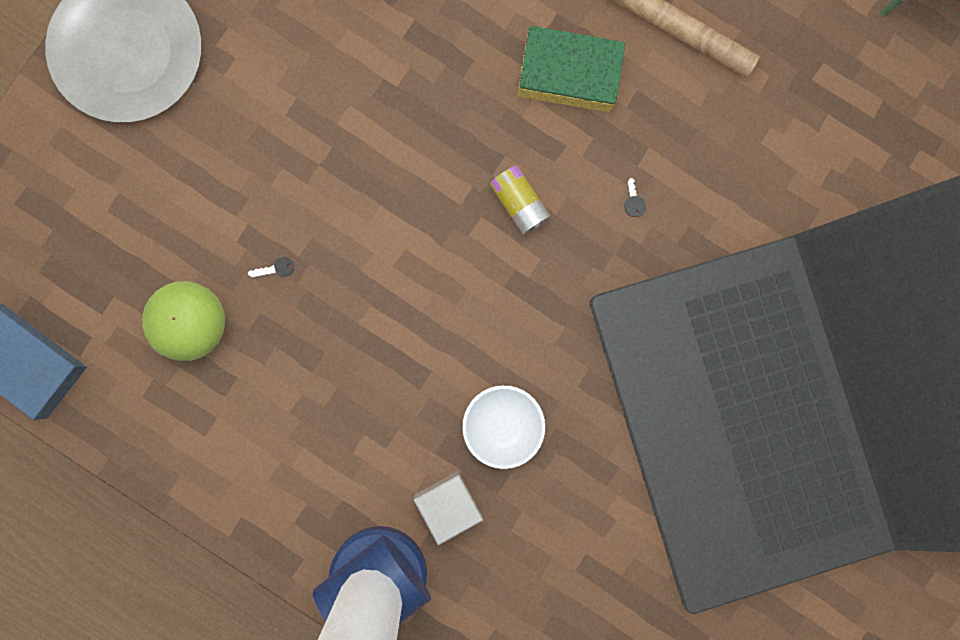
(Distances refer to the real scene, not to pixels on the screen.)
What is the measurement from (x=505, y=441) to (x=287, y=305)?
0.256 meters

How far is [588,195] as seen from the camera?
3.311 feet

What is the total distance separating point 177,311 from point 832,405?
0.642 m

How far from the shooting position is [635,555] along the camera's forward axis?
0.987 metres

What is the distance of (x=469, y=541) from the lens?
982 millimetres

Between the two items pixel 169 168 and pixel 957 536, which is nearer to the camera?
pixel 957 536

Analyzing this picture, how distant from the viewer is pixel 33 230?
0.988 m

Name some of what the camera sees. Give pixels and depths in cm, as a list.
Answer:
- battery [519,200]: 97.3 cm
- bowl [503,427]: 98.7 cm

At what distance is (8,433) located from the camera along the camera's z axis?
1.786 m

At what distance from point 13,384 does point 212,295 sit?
8.12 inches

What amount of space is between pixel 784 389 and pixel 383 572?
0.437m

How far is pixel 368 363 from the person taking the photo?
3.249ft

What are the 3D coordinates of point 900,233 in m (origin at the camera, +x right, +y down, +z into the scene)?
(0.378, -0.078, 0.892)

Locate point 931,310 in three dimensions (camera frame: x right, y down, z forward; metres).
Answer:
(0.401, -0.008, 0.883)

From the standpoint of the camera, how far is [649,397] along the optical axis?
98.6 centimetres

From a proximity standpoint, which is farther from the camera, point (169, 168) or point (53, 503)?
point (53, 503)

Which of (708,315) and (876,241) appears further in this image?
(708,315)

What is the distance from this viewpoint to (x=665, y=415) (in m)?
0.985
